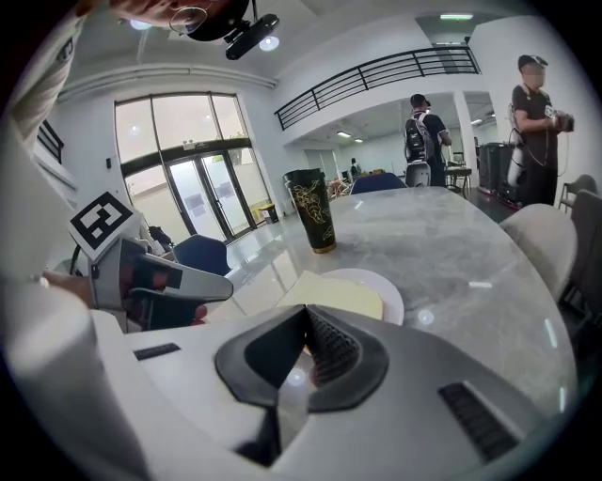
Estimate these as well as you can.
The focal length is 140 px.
the bread @ <333, 295>/the plate @ <390, 302> closer to camera - the plate
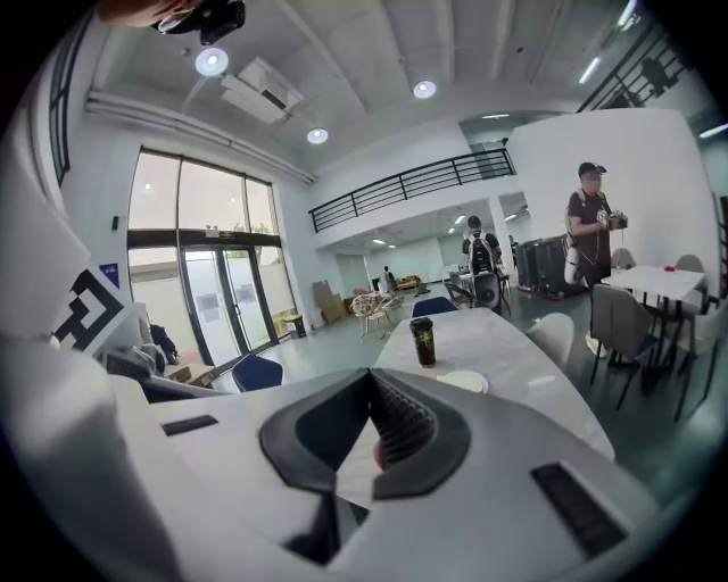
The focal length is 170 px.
pixel <266, 307>/the plate @ <463, 381> closer to camera - the plate @ <463, 381>
